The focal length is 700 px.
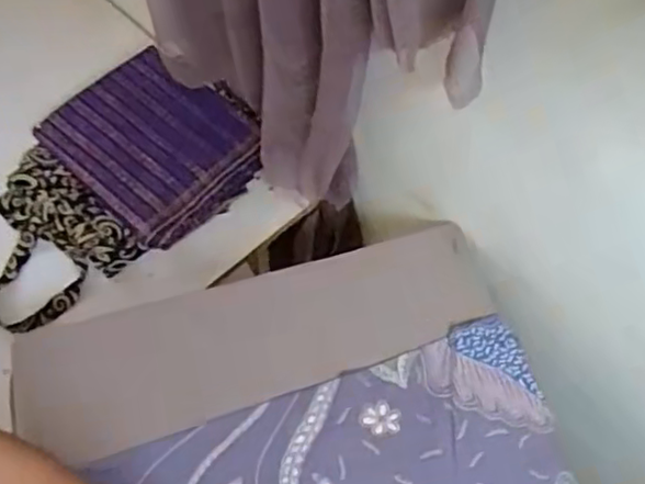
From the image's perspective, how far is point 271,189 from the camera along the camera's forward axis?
0.903m

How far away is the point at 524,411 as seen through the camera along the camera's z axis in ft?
2.156

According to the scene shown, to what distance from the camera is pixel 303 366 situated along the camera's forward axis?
78.6 cm

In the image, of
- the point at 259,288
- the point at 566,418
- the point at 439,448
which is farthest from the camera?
the point at 566,418

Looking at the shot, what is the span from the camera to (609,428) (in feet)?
2.623

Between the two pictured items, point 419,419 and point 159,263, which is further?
point 159,263

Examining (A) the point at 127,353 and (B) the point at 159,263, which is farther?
(B) the point at 159,263

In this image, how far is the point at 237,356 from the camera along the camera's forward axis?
76.6 cm

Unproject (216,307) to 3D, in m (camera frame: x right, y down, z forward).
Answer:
(-0.110, 0.069, 0.735)

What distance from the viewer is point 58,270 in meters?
0.838

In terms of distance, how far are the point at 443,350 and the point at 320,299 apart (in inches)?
5.65

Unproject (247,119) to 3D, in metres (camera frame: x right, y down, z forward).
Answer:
(-0.096, -0.157, 0.901)

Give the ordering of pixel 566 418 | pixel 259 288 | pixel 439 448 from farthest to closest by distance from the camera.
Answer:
pixel 566 418, pixel 259 288, pixel 439 448

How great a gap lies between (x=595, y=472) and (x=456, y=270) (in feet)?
1.016

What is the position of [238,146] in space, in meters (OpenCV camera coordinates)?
(-0.106, -0.120, 0.885)

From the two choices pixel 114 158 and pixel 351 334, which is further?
pixel 114 158

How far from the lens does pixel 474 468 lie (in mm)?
628

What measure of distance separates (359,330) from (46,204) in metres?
0.411

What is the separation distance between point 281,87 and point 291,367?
307mm

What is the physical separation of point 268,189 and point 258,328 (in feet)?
0.724

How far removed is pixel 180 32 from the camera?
897 mm

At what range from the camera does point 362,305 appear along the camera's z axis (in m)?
0.757

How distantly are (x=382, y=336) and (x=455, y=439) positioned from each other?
0.549 feet
